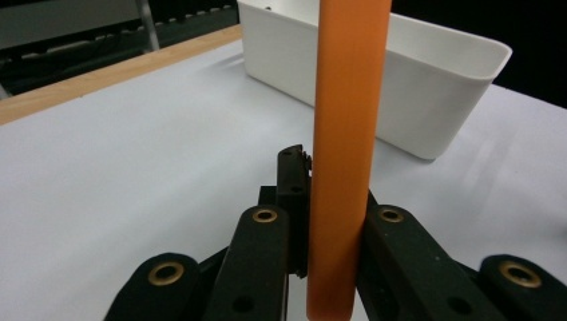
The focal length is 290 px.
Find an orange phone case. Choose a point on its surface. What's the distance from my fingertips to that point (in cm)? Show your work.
Where the fingertips would meet: pixel (308, 180), depth ~ 11.4 cm
Orange phone case: pixel (353, 20), depth ~ 5.7 cm
Forward = object depth - fingertip depth = 5.7 - 11.4 = -5.7 cm
Right of the fingertips ~ 0.4 cm
Down from the fingertips ~ -3.5 cm
Distance = sqrt(forward**2 + right**2 + down**2) = sqrt((-5.7)**2 + 0.4**2 + (-3.5)**2) = 6.7 cm
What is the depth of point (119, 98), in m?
0.344
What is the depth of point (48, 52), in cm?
168.9
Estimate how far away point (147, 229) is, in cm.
21.8
